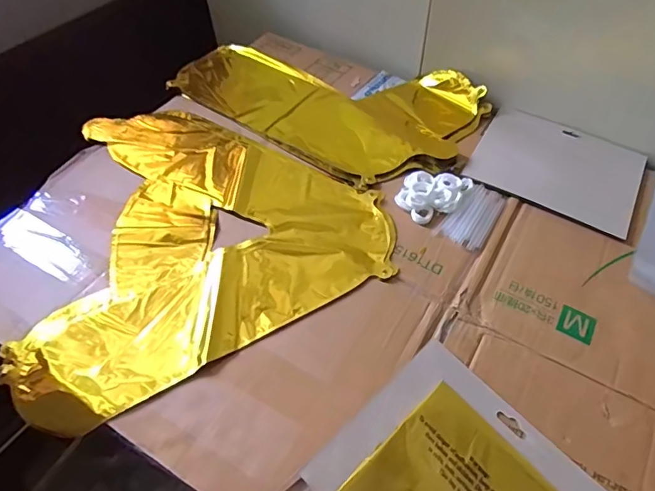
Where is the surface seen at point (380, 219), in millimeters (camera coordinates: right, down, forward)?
(60, -29, 517)

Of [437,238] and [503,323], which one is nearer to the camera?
[503,323]

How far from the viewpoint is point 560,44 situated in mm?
618

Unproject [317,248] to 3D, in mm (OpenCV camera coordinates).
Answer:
(-9, 3, 492)

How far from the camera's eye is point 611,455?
1.189ft

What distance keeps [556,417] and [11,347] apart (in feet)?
1.59

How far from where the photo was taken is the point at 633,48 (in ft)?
1.96

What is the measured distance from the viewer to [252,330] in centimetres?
43.7

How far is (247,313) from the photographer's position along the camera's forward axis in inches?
17.59

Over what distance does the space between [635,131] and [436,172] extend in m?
0.33

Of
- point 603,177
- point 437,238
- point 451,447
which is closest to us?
point 451,447

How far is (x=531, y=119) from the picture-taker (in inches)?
24.60

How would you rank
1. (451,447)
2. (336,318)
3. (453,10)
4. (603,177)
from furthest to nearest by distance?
(453,10) → (603,177) → (336,318) → (451,447)

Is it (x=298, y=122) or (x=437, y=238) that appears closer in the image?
(x=437, y=238)

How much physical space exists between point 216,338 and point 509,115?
1.613 feet

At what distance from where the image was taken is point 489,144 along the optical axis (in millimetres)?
593

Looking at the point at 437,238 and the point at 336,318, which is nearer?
the point at 336,318

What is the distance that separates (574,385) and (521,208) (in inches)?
8.47

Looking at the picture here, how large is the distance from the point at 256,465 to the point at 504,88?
1.923 feet

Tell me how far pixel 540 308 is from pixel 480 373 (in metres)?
0.10

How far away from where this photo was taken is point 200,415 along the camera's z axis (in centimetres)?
39.7

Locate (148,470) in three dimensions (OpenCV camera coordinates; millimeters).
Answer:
(-321, 407, 863)

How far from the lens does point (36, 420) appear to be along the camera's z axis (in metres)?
0.41
